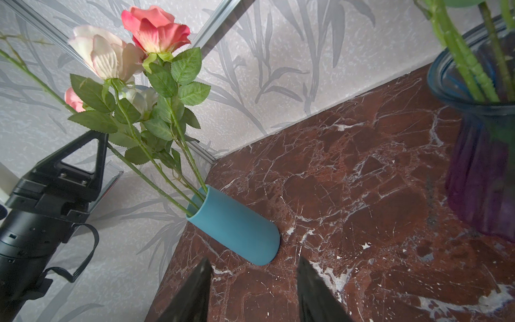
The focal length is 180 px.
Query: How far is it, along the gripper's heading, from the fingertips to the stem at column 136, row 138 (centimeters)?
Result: 20.6 centimeters
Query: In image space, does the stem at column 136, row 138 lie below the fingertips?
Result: no
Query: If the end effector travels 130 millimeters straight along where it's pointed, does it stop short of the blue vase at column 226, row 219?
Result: yes
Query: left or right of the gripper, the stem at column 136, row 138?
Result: left
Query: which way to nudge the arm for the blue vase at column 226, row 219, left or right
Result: left
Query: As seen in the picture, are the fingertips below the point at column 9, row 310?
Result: no
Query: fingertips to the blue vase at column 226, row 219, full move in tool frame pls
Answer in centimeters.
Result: left by 4.3 centimeters / down by 15.8 centimeters / forward by 20.0 centimeters
